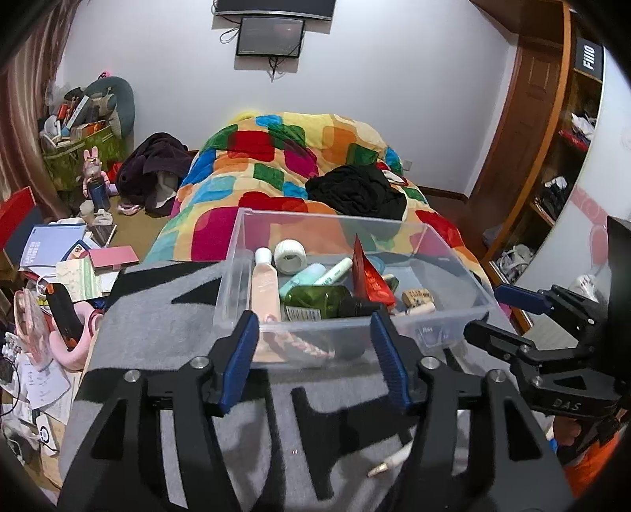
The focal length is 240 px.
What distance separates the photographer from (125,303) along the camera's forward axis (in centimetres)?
21.3

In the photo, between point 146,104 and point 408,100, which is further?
point 408,100

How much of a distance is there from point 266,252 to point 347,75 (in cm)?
164.5

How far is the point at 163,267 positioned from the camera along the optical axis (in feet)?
0.902

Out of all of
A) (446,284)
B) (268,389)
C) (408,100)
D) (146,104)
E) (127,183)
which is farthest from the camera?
(408,100)

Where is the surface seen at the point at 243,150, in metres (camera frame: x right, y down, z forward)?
(-0.235, -0.336, 0.712)

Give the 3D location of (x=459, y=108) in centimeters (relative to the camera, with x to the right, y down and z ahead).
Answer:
(125.2, -127.1, 156.2)

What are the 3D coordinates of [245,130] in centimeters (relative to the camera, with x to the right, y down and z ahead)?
(-24.2, -42.4, 73.3)

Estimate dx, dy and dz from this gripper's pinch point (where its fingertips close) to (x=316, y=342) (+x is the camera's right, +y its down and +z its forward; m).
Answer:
(0.001, 0.032, 0.044)

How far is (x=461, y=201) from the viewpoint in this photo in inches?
88.78

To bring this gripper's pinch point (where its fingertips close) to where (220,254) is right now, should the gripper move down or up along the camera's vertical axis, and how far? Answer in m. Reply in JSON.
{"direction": "up", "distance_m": 0.034}

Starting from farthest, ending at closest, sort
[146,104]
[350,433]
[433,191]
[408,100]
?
[433,191]
[408,100]
[146,104]
[350,433]

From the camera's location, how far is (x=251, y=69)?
1.201m

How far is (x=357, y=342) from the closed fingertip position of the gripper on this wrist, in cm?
7.2

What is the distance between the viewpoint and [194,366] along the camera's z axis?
0.231 feet

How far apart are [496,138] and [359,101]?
1.420 metres

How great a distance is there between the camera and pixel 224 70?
116.3 centimetres

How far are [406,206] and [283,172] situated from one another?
0.409 m

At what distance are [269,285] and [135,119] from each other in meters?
1.840

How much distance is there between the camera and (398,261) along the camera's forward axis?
351 mm

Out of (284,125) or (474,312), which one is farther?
(284,125)

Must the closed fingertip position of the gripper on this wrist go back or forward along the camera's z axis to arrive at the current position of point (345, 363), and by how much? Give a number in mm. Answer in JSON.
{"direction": "forward", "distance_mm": 78}

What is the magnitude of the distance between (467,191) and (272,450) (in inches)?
109.28

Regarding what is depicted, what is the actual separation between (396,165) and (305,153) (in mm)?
438

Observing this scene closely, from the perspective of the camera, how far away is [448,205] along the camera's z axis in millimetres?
2095

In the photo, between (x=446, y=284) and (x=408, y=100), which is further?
(x=408, y=100)

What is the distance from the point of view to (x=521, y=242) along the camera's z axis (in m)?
1.246
